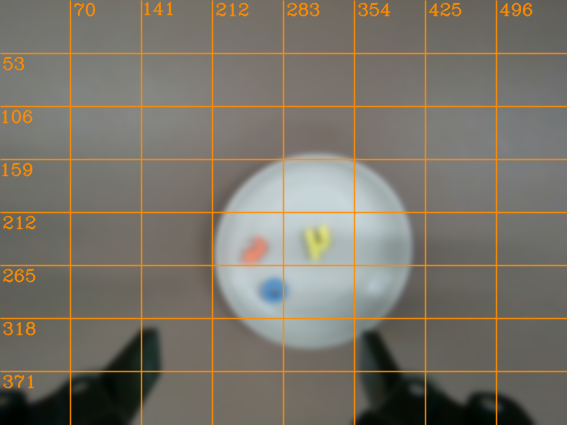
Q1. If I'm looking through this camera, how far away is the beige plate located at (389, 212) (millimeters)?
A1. 350

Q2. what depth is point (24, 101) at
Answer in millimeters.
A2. 329

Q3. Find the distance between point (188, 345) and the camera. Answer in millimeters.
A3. 373

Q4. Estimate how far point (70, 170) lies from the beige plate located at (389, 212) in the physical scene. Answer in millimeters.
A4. 324

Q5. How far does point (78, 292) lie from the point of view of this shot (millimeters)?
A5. 357

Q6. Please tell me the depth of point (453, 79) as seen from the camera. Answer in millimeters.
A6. 354

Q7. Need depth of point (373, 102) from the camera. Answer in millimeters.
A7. 352

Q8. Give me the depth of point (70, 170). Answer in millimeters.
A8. 340

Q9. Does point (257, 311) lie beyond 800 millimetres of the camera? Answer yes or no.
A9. No

